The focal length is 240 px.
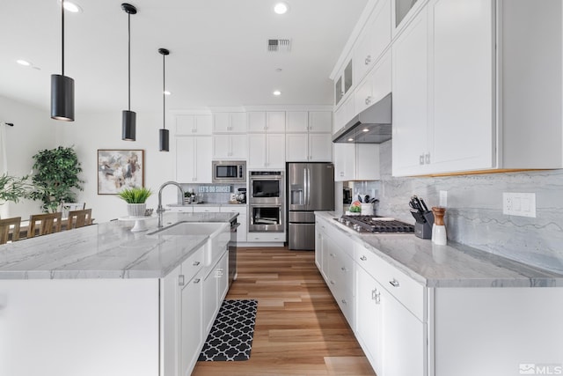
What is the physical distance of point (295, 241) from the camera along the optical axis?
185 inches

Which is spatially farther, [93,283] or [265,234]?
[265,234]

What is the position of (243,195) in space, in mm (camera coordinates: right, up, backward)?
(-806, -148, -5148)

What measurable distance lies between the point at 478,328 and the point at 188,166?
5105mm

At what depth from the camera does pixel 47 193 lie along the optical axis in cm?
485

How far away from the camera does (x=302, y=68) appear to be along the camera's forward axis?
10.9 feet

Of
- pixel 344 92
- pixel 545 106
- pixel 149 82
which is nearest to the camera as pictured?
pixel 545 106

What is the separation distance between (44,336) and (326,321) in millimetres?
1968

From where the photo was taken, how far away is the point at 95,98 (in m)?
4.49

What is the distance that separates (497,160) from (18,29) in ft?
13.5

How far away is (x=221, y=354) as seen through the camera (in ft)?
6.01

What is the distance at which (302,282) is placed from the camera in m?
3.16

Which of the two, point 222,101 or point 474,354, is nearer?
point 474,354

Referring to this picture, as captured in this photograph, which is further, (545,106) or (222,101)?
(222,101)

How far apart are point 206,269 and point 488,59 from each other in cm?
200

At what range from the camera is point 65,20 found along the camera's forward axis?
7.63 ft

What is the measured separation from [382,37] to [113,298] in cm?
247

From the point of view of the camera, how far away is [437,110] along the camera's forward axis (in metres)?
1.32

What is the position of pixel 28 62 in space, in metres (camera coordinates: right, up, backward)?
(-3.25, 1.62, -3.14)

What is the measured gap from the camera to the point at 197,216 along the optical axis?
2.86m

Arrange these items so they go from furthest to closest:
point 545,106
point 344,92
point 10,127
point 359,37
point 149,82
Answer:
point 10,127 → point 149,82 → point 344,92 → point 359,37 → point 545,106

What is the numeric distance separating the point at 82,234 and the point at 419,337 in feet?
7.24

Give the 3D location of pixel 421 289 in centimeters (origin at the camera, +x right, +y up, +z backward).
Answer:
(59, -42, -102)
